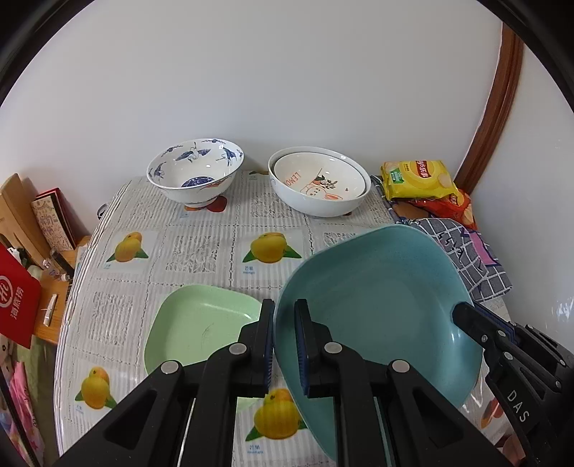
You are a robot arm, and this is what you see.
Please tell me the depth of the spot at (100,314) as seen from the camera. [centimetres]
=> 23.5 centimetres
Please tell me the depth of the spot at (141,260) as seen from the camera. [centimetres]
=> 30.3 centimetres
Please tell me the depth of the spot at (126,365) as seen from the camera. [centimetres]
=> 20.2 centimetres
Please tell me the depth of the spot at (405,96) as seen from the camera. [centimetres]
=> 36.4 centimetres
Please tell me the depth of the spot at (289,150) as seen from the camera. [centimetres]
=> 43.4 centimetres
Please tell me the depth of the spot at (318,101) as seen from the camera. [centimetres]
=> 38.4 centimetres
